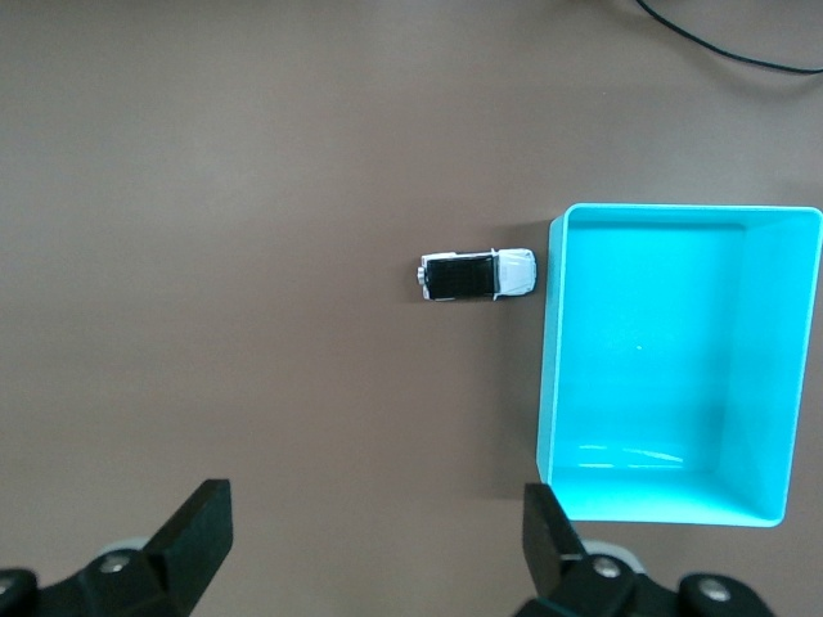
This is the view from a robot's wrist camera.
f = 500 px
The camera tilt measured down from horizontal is 82 degrees.
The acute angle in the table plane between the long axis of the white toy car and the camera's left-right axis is 4 degrees.
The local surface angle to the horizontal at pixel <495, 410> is 0 degrees.
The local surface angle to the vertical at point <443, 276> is 87 degrees.
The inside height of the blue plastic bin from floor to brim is 9.8 cm.
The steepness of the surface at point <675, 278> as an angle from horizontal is 1 degree.
